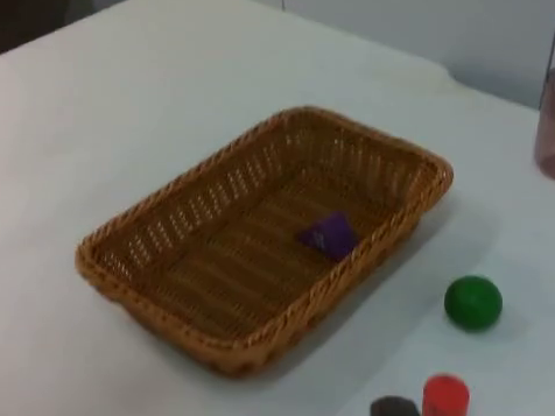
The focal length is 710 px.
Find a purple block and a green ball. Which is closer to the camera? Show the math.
Purple block: at (332, 235), depth ≈ 61.4 cm
Green ball: at (472, 295), depth ≈ 54.3 cm
Depths: 54.3 < 61.4
Answer: green ball
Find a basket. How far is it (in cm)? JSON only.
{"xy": [205, 260], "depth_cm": 62.9}
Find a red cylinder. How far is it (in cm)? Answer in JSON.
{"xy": [447, 393], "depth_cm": 44.7}
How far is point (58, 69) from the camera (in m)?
0.912
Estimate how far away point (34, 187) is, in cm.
72.4
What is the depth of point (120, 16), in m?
1.026
